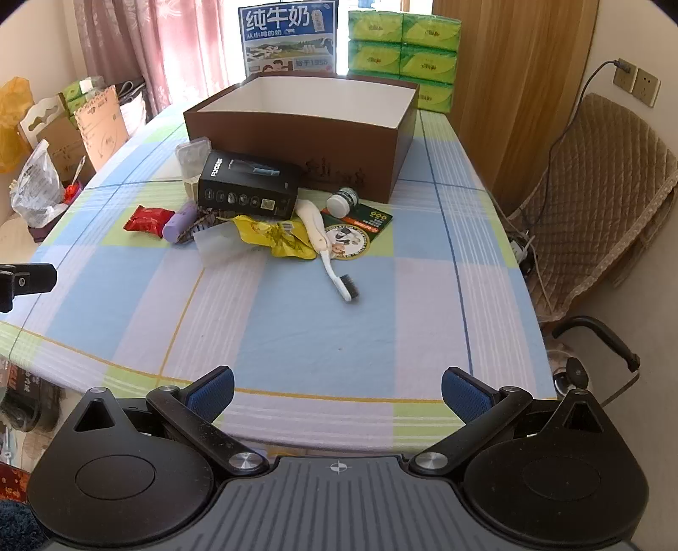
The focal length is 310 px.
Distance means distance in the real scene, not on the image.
The Euclidean distance from the point at 265,157 to the point at 86,301 measures 0.336 meters.
The point at 143,126 appears at a camera distance of 1.371 meters.
The depth of the point at 405,163 is 0.515 meters.
Subtracting the depth of the point at 86,301 from that of the point at 568,388 gives 0.058 meters.
As for the point at 132,124 and the point at 265,157, the farther away is the point at 132,124.
The point at 459,341 appears at a camera distance of 0.302 meters.
The Euclidean distance from the point at 405,163 to the point at 459,341 measures 0.348 meters.
